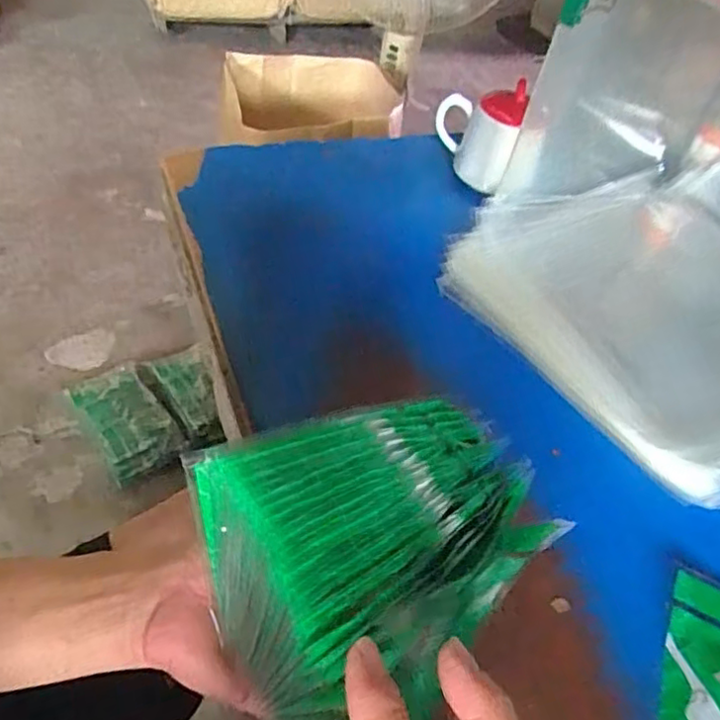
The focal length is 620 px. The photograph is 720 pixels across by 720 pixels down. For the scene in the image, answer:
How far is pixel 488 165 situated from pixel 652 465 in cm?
37.1

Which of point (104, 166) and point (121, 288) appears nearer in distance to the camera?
point (121, 288)

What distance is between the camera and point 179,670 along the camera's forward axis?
0.304 metres

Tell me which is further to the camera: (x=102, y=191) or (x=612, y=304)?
(x=102, y=191)

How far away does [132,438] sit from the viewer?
123.3 cm

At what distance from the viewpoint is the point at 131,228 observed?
1731mm

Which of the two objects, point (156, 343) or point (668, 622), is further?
point (156, 343)

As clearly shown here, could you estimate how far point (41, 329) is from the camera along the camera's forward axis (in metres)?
1.425

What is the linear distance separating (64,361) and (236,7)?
1621mm

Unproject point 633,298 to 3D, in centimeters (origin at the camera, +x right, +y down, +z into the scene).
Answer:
(36.1, -8.2, 81.9)

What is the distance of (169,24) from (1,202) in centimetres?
110.1

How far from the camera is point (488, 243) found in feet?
2.074

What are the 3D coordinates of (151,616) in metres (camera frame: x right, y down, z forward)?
(-0.102, 0.126, 0.305)

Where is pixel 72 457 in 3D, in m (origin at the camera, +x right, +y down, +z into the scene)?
(-0.584, 0.198, 1.260)

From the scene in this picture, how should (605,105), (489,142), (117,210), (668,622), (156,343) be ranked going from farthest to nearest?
(117,210), (156,343), (605,105), (489,142), (668,622)

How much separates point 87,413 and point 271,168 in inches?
30.82

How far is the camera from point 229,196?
2.239ft

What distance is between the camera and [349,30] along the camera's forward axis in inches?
97.96

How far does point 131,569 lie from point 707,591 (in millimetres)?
378

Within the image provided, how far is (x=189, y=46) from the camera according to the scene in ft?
7.625

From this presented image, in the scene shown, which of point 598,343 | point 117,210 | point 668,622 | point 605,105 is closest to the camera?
point 668,622

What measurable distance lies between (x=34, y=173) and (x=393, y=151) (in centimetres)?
160.7

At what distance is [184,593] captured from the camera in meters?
0.308
